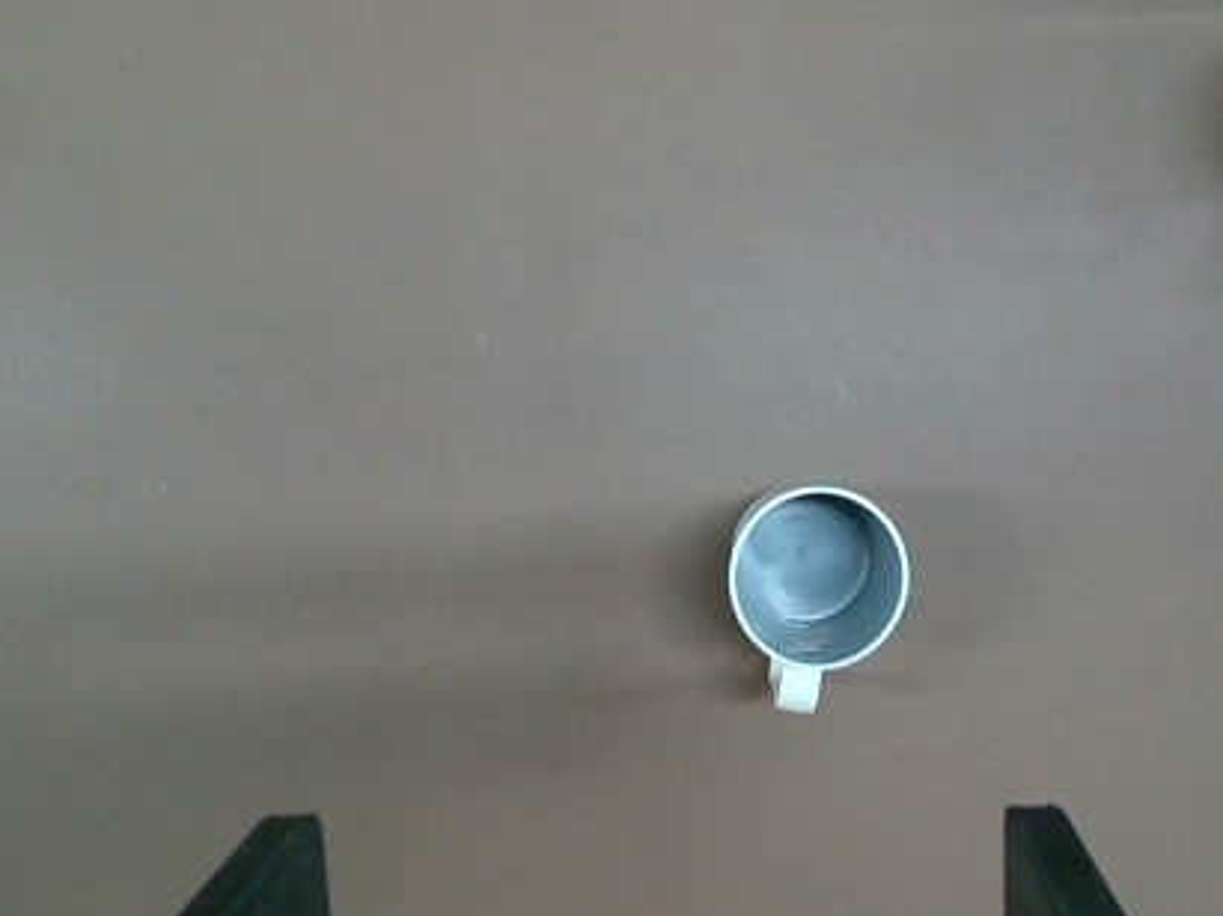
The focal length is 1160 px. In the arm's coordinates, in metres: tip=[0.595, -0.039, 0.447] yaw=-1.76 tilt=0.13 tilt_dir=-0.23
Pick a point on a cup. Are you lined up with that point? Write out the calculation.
Cup: at (819, 560)
Where the gripper would land: (713, 538)
Error right in the image ~ 0.055 m
Error up in the image ~ -0.013 m
Image right, in the arm's axes = (cos(yaw), sin(yaw)) = (cos(-1.76), sin(-1.76)) = (-0.188, -0.982)
Image up, in the arm's axes = (-sin(yaw), cos(yaw)) = (0.982, -0.188)
Move = error right * image right + error up * image up = 0.055 * (-0.188, -0.982) + (-0.013) * (0.982, -0.188) = (-0.023, -0.052) m
New position = tip + move = (0.595, -0.039) + (-0.023, -0.052) = (0.572, -0.091) m
Distance to move = sqrt((-0.023)**2 + (-0.052)**2) = 0.057 m
Lined up (within 0.02 m)? 0.057 >= 0.02, so no
